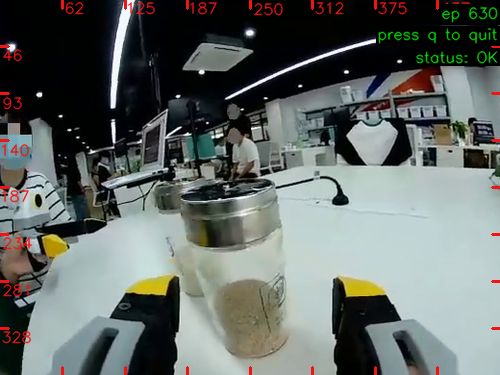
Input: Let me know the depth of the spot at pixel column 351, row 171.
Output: 30.9 inches.
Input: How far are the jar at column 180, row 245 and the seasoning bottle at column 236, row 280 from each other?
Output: 3.8 inches.
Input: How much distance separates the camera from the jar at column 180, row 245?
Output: 6.8 inches.
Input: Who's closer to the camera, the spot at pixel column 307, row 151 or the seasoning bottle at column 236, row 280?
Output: The seasoning bottle at column 236, row 280.
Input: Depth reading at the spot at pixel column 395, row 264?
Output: 6.8 inches.
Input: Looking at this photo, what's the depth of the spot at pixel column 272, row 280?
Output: 3.8 inches.
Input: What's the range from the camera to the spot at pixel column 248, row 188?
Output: 3.9 inches.
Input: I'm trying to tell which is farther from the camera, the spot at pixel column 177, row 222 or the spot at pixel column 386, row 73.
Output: The spot at pixel column 386, row 73.
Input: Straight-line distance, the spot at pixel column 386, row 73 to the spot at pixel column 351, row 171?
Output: 196.8 inches.
